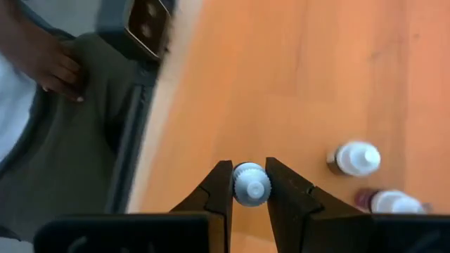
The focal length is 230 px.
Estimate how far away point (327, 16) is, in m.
0.172
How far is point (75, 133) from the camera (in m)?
0.386
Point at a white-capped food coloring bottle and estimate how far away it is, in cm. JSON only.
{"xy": [251, 184], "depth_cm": 8.4}
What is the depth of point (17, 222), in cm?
36.6
